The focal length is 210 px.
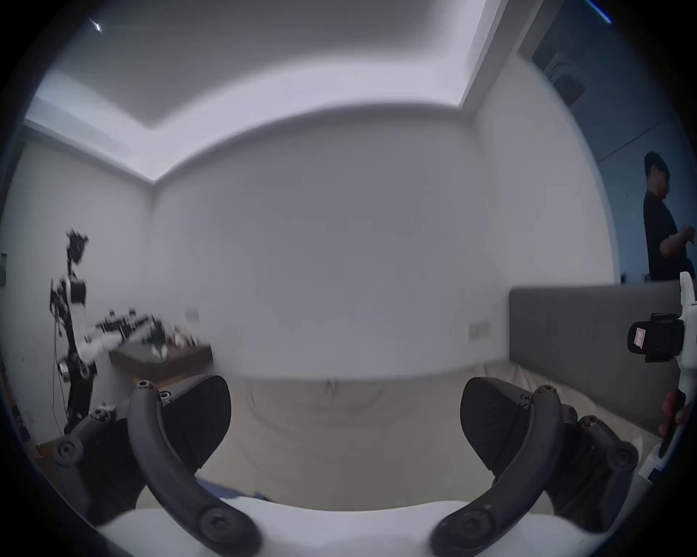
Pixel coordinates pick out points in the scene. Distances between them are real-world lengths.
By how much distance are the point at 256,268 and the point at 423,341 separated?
3.941 ft

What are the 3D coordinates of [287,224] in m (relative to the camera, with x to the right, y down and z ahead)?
(-0.412, -0.369, 1.321)

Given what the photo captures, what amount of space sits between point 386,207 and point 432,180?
38.6 centimetres

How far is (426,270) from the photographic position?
1.213 m

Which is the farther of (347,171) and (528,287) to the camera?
(347,171)

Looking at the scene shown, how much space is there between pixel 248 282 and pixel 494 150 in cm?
199.9

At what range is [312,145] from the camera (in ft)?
4.351

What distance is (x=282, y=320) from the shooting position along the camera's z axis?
4.260 ft

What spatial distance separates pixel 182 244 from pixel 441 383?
7.370 feet

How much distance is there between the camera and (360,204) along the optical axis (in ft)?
4.182

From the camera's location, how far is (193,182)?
144.4 centimetres

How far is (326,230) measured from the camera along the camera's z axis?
1.293 m

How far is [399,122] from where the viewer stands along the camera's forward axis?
125.5 centimetres

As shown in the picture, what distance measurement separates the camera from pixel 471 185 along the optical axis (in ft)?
3.866

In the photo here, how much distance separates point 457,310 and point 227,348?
5.399 ft

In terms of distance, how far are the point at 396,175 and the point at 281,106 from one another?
1024 millimetres

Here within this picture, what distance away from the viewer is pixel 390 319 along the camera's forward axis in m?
1.229

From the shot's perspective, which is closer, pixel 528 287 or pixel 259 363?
pixel 528 287

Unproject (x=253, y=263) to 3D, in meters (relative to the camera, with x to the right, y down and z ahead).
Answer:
(-0.664, -0.109, 1.336)

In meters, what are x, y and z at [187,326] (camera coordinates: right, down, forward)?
(-1.384, 0.402, 1.392)
